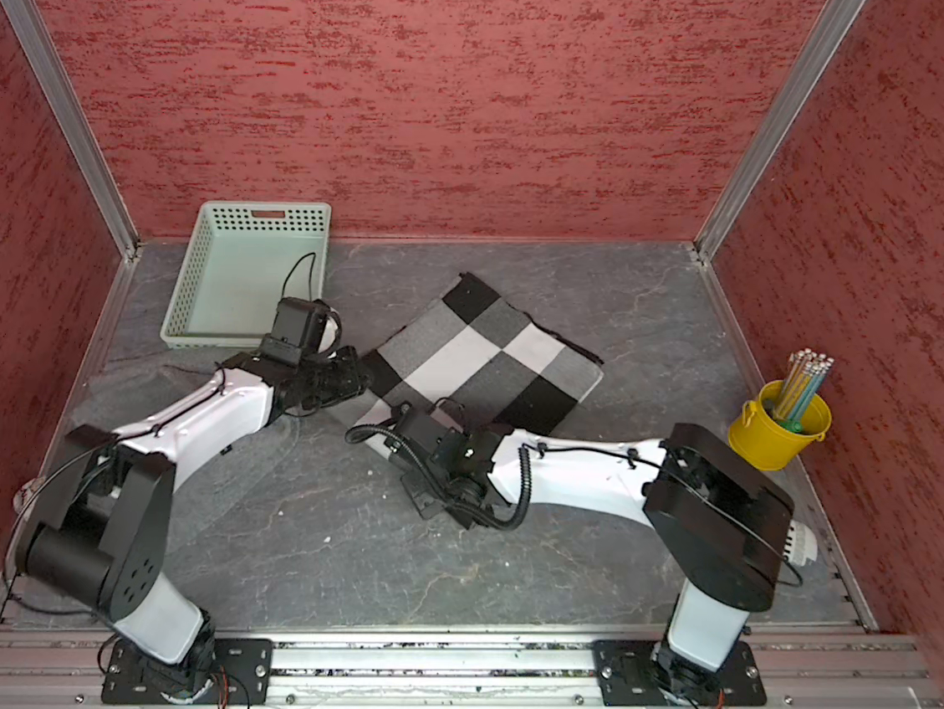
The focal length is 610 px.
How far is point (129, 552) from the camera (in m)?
0.449
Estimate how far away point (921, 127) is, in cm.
76.9
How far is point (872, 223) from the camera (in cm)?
84.9
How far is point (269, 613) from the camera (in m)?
0.806
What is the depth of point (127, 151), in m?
1.101
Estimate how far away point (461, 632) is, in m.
0.804
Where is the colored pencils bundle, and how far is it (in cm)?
(805, 371), 84.8 cm
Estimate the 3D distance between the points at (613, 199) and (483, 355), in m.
0.420
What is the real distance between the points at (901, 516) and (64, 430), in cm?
124.6
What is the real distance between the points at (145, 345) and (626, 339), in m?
0.860
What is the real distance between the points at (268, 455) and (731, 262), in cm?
96.4
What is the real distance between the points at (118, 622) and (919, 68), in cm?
108.5
